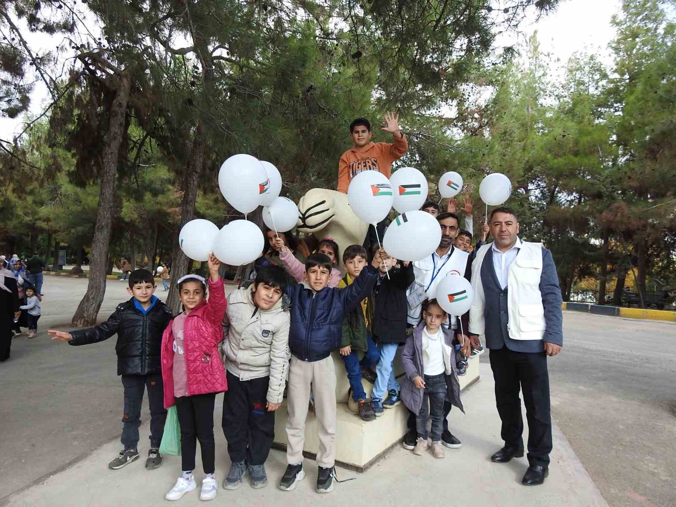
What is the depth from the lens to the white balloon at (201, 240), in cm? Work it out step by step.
Opposite edges: (204, 219), (191, 259)
True size parallel to the image plane ≈ 26.6 cm
Size in pixels = √((204 - 191)² + (259 - 219)²) = 42 px
Focal length ≈ 430 px
Distance from the camera = focal length · true size / size in pixels = 430 · 26.6 / 42 = 272.3 cm
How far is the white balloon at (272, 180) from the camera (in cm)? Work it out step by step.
Opposite edges: (266, 161), (267, 206)
True size parallel to the image plane ≈ 31.1 cm
Size in pixels = √((267 - 266)² + (206 - 161)²) = 45 px
Distance from the camera = focal length · true size / size in pixels = 430 · 31.1 / 45 = 297.2 cm
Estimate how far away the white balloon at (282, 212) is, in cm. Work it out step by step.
Opposite edges: (261, 214), (299, 214)
True size parallel to the image plane ≈ 26.3 cm
Size in pixels = 299 - 261 = 38 px
Distance from the camera = focal length · true size / size in pixels = 430 · 26.3 / 38 = 297.6 cm
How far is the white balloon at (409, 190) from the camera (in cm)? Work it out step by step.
Opposite edges: (405, 167), (405, 212)
True size parallel to the image plane ≈ 32.9 cm
Size in pixels = 212 - 167 = 45 px
Distance from the camera = focal length · true size / size in pixels = 430 · 32.9 / 45 = 314.4 cm
